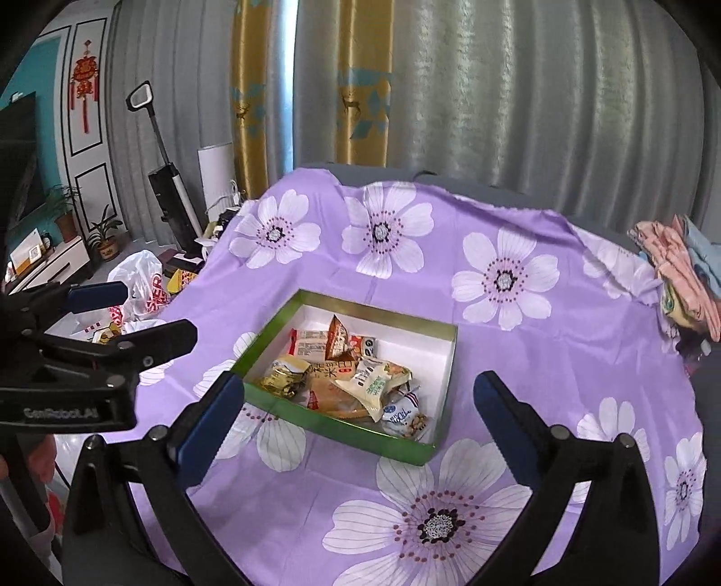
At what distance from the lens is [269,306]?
1.704 ft

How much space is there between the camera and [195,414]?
0.248 ft

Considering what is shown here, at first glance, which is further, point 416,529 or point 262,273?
point 262,273

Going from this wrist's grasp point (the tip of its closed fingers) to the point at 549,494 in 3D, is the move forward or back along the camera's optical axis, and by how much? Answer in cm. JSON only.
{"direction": "back", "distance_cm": 8.5}

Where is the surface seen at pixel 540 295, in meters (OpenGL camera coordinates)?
(0.385, -0.003, -0.509)

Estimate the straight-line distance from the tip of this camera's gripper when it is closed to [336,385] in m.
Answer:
0.222

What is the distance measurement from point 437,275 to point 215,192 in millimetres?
1040

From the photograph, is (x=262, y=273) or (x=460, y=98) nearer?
(x=262, y=273)

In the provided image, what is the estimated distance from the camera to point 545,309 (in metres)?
0.498

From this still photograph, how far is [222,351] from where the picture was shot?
433mm

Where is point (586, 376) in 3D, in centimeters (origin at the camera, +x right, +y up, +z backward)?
(41.9, -15.4, -37.4)

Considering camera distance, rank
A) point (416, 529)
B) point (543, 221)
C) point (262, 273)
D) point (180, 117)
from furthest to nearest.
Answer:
point (180, 117) > point (262, 273) > point (543, 221) > point (416, 529)

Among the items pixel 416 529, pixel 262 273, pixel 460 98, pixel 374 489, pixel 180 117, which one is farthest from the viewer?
pixel 180 117

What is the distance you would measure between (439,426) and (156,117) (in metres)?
2.000

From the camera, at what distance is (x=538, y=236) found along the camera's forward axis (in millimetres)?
500

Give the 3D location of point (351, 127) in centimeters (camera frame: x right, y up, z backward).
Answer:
(-4.0, 61.2, -88.6)

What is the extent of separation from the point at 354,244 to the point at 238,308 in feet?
1.023

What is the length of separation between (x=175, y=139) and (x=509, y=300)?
1783 mm

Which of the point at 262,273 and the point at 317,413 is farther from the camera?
the point at 262,273

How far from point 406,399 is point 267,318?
306 millimetres

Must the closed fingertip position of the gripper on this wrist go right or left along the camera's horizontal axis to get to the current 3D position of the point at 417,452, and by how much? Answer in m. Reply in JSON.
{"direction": "right", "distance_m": 0.061}

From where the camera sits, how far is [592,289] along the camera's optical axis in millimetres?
435

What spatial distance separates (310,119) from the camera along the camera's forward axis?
0.943m

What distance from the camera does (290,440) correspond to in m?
0.324

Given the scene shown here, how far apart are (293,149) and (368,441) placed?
3.630 ft

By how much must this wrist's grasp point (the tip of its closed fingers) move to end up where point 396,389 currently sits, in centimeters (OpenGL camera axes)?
(4.3, -8.5, -21.1)

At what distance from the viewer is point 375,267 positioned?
2.189ft
